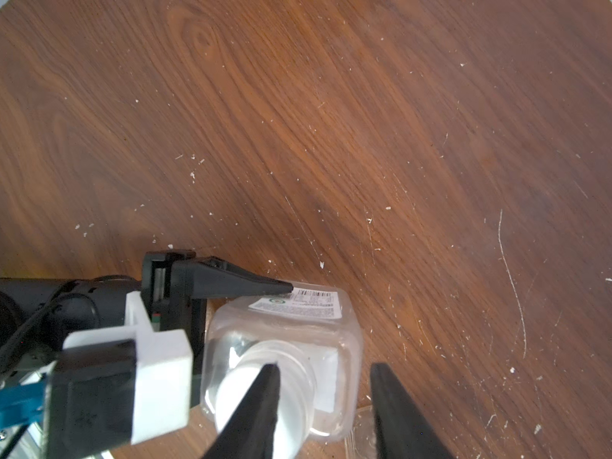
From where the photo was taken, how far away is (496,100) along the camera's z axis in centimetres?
28.4

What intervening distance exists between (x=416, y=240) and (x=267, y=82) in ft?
0.755

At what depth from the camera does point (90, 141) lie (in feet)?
0.944

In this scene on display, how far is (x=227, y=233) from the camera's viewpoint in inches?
10.86

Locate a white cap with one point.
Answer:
(238, 392)

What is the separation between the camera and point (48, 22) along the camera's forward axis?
0.301 m

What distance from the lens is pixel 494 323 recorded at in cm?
26.4

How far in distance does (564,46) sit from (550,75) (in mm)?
39

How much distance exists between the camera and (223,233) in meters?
0.276

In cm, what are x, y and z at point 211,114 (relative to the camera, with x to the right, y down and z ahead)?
(-10.3, -11.8, 28.7)

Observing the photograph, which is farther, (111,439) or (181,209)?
(181,209)

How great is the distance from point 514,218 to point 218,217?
1.048ft

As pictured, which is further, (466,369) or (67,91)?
(67,91)

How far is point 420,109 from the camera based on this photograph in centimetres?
28.4

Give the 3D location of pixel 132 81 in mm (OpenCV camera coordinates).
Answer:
(-192, -153, 292)

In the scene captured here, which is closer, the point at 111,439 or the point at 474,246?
the point at 111,439

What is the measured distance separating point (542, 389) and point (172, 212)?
42.4cm

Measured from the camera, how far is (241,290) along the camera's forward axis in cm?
18.0
